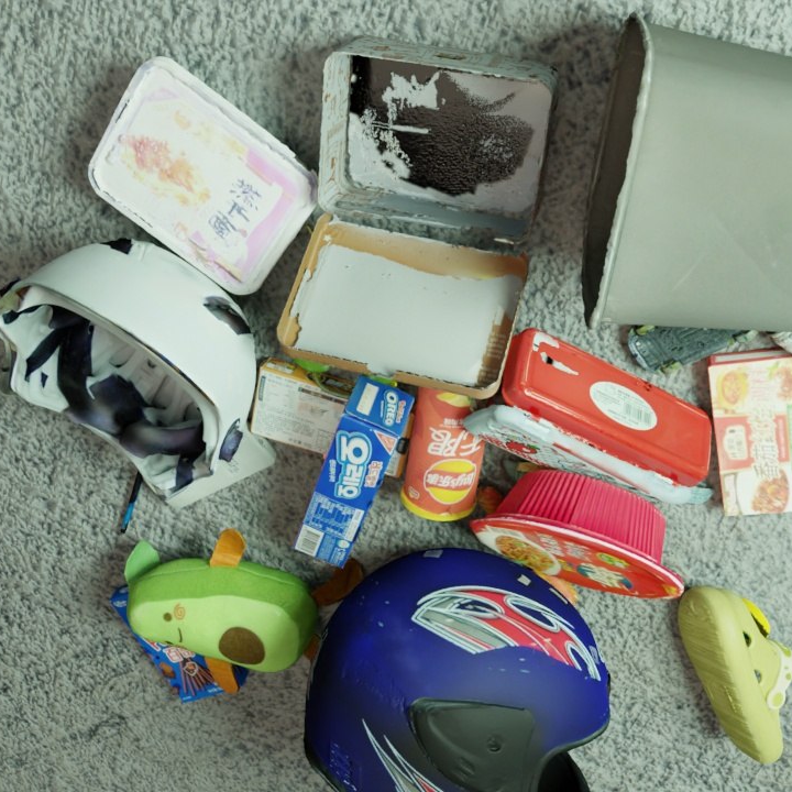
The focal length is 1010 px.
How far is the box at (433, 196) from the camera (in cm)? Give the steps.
Edges: (459, 50), (399, 382)
True size across the view ~ 26.5 cm
Size in the image = sqrt((459 - 399)**2 + (382 - 50)**2) = 337 px
Distance = focal length * true size / size in the image = 1010 * 26.5 / 337 = 79.4 cm
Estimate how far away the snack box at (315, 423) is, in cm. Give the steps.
Edges: (254, 396), (405, 440)
True size across the view ~ 14.9 cm
Size in the image = sqrt((405 - 254)**2 + (440 - 396)**2) = 157 px
Distance = focal length * true size / size in the image = 1010 * 14.9 / 157 = 95.9 cm
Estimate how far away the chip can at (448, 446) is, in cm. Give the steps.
Edges: (455, 392), (435, 521)
True size across the view ~ 11.6 cm
Size in the image = sqrt((455 - 435)**2 + (521 - 392)**2) = 131 px
Distance = focal length * true size / size in the image = 1010 * 11.6 / 131 = 89.4 cm
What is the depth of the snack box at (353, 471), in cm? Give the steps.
Edges: (391, 385), (314, 557)
True size across the view ~ 17.3 cm
Size in the image = sqrt((391 - 314)**2 + (557 - 385)**2) = 188 px
Distance = focal length * true size / size in the image = 1010 * 17.3 / 188 = 92.9 cm
